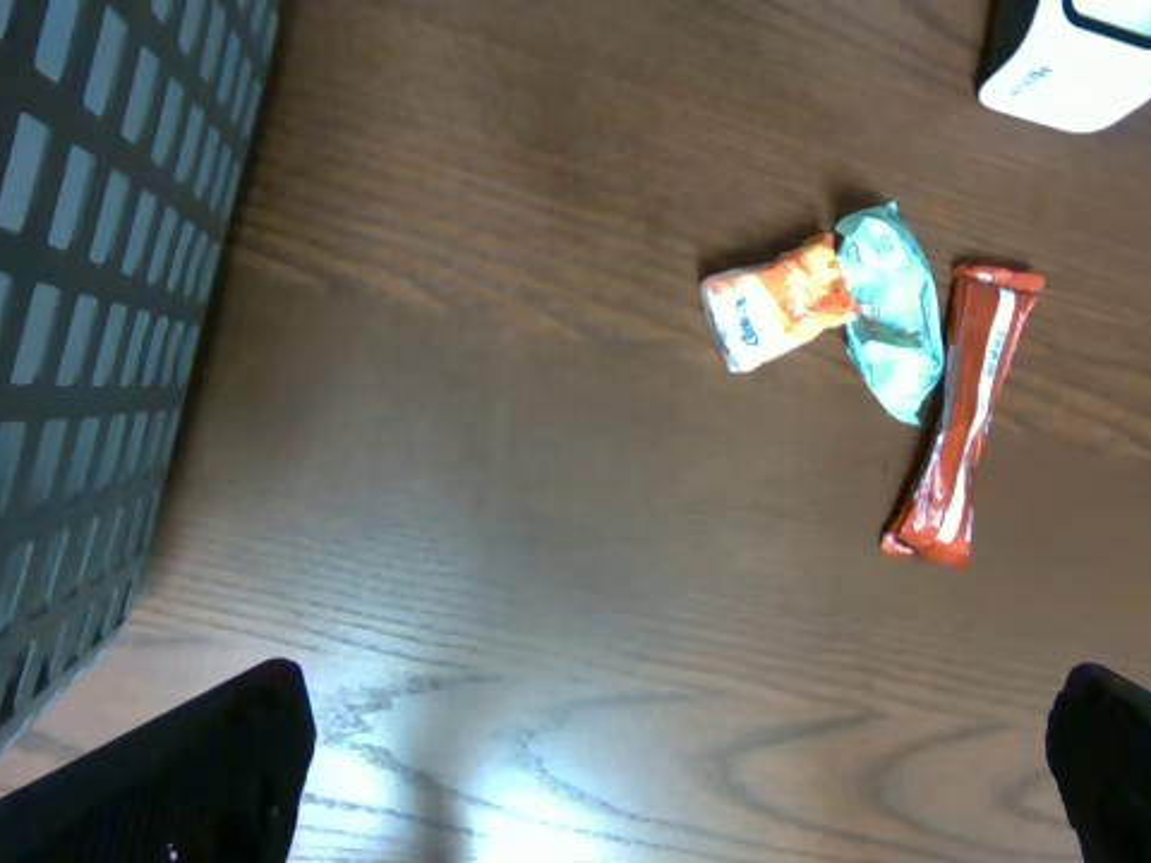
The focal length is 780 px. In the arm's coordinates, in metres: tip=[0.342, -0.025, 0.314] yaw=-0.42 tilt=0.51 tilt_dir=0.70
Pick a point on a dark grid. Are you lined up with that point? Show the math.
Dark grid: at (58, 279)
Going straight down, the gripper lands at: (522, 496)
Error right in the picture ≈ -0.131 m
Error up in the picture ≈ 0.072 m
Picture right, in the arm's axes = (cos(yaw), sin(yaw)) = (cos(-0.42), sin(-0.42)) = (0.913, -0.408)
Picture up, in the arm's axes = (-sin(yaw), cos(yaw)) = (0.408, 0.913)
Move = error right × picture right + error up × picture up = -0.131 × (0.913, -0.408) + 0.072 × (0.408, 0.913) = (-0.090, 0.119) m
Target = tip + move = (0.342, -0.025) + (-0.090, 0.119) = (0.252, 0.094) m
Distance to move = √((-0.090)² + 0.119²) = 0.149 m
Lined up (within 0.02 m)? 0.149 ≥ 0.02, so no
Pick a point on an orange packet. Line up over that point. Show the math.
Orange packet: at (996, 291)
Going straight down, the gripper lands at: (522, 496)
Error right in the picture ≈ 0.264 m
Error up in the picture ≈ 0.118 m
Picture right, in the arm's axes = (cos(yaw), sin(yaw)) = (cos(-0.42), sin(-0.42)) = (0.913, -0.408)
Picture up, in the arm's axes = (-sin(yaw), cos(yaw)) = (0.408, 0.913)
Move = error right × picture right + error up × picture up = 0.264 × (0.913, -0.408) + 0.118 × (0.408, 0.913) = (0.289, 0.000) m
Target = tip + move = (0.342, -0.025) + (0.289, 0.000) = (0.631, -0.025) m
Distance to move = √(0.289² + 0.000²) = 0.289 m
Lined up to begin with (within 0.02 m)? 0.289 ≥ 0.02, so no
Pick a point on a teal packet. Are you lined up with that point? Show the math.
Teal packet: at (895, 327)
Going straight down, the gripper lands at: (522, 496)
Error right in the picture ≈ 0.189 m
Error up in the picture ≈ 0.091 m
Picture right, in the arm's axes = (cos(yaw), sin(yaw)) = (cos(-0.42), sin(-0.42)) = (0.913, -0.408)
Picture up, in the arm's axes = (-sin(yaw), cos(yaw)) = (0.408, 0.913)
Move = error right × picture right + error up × picture up = 0.189 × (0.913, -0.408) + 0.091 × (0.408, 0.913) = (0.210, 0.006) m
Target = tip + move = (0.342, -0.025) + (0.210, 0.006) = (0.552, -0.019) m
Distance to move = √(0.210² + 0.006²) = 0.210 m
Lined up (within 0.02 m)? 0.210 ≥ 0.02, so no
